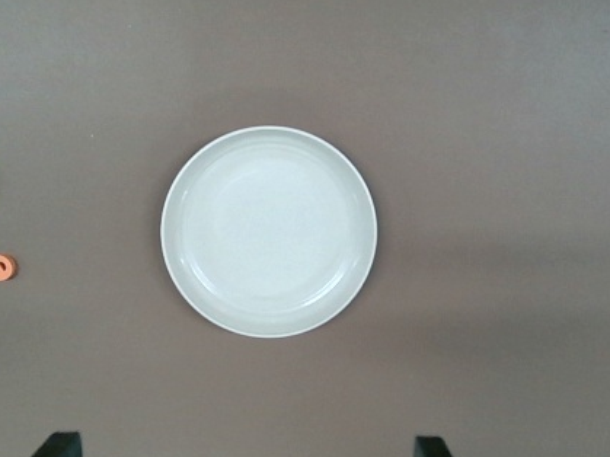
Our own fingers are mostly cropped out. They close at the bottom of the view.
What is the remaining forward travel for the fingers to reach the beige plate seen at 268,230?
The beige plate seen at 268,230 is 15.0 inches ahead.
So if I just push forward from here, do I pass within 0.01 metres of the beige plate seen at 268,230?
No
